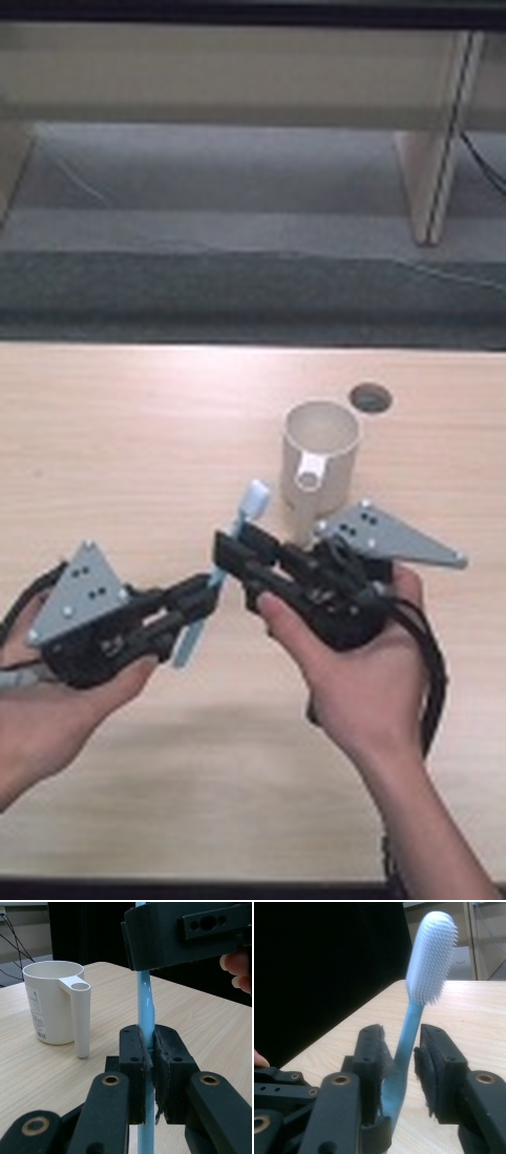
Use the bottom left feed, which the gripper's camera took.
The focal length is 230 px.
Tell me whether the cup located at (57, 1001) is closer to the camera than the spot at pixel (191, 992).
Yes
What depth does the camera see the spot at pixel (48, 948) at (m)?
1.706 m
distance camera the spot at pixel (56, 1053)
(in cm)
30.1 cm
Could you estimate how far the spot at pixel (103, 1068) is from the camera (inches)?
11.2 in
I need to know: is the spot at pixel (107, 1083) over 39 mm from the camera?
Yes
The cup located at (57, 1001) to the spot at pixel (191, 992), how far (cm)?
33.0 cm
